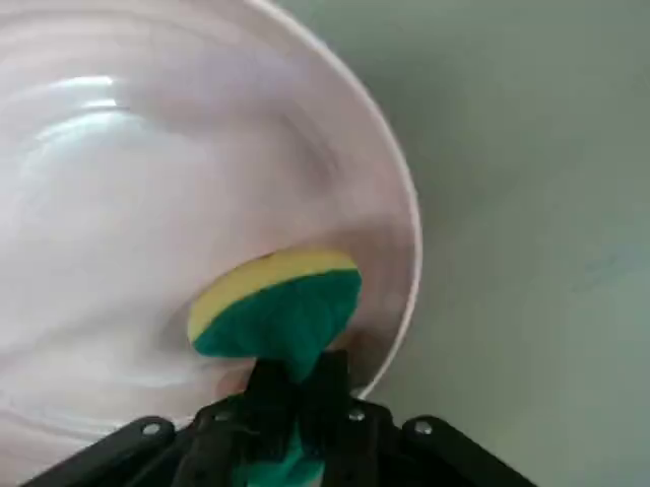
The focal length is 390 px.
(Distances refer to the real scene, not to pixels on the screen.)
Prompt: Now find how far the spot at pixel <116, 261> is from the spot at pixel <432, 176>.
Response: Just about 5.0 inches.

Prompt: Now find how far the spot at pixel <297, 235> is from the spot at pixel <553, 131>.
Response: Just about 4.5 inches.

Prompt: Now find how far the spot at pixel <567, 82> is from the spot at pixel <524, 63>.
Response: Just about 0.9 inches.

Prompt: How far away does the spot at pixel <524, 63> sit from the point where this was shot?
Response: Somewhere near 5.9 inches.

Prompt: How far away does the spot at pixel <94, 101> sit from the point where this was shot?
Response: I'd say 4.8 inches.

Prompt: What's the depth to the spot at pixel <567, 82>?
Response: Maybe 6.1 inches.

